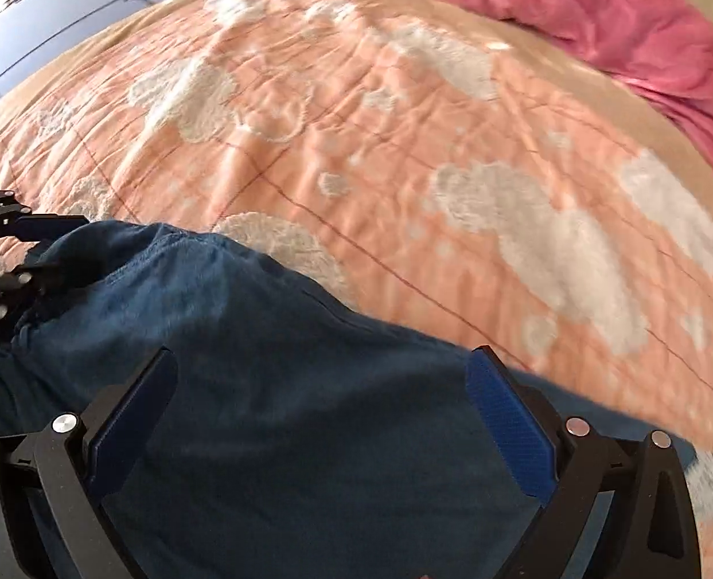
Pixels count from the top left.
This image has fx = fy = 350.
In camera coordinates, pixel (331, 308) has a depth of 15.9cm.
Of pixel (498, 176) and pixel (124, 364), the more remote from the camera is pixel (498, 176).
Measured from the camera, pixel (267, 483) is 13.0cm away.
